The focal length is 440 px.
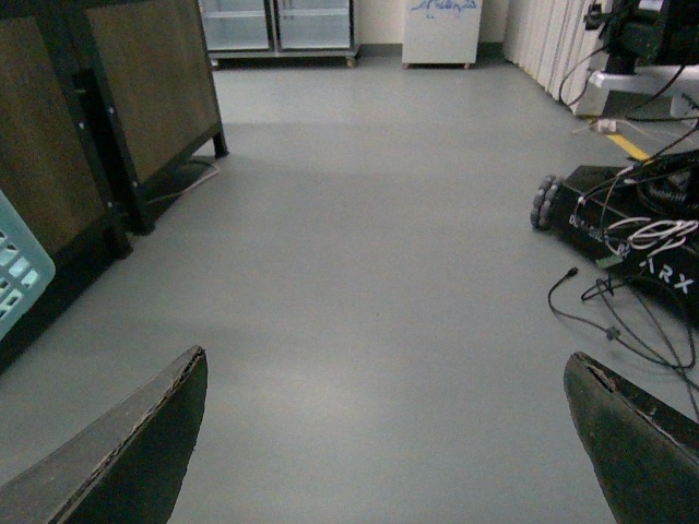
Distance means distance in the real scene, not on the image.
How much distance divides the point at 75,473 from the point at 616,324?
1.034 metres

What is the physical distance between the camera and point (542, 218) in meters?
1.176

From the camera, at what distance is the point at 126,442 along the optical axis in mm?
68

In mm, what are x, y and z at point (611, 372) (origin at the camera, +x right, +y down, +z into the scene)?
(54, 22, 89)

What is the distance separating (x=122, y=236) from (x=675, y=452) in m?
1.326

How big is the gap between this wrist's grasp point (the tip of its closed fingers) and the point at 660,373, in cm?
90.0

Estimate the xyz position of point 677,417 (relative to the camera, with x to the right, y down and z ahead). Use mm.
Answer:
(58, 27, 76)

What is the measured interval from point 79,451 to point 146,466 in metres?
0.012

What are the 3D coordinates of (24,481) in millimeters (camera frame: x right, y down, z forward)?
(-47, 31, 62)

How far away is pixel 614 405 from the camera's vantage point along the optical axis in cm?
8.2

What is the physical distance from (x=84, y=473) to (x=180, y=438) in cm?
2.3

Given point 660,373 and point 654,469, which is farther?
point 660,373

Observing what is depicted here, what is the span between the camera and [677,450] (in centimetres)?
6.9

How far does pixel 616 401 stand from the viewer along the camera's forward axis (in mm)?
82

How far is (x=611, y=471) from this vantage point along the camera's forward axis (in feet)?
0.276

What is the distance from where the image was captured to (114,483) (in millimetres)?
66

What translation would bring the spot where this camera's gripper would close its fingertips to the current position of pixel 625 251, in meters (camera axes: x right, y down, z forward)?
(0.597, -0.057, 0.848)

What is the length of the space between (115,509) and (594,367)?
92mm

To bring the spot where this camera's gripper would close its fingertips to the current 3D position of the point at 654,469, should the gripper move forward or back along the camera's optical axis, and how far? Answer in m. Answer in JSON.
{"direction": "back", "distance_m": 0.027}

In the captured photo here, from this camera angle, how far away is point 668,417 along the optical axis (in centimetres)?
7.5

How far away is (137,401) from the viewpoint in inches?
3.03

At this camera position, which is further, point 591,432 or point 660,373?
point 660,373
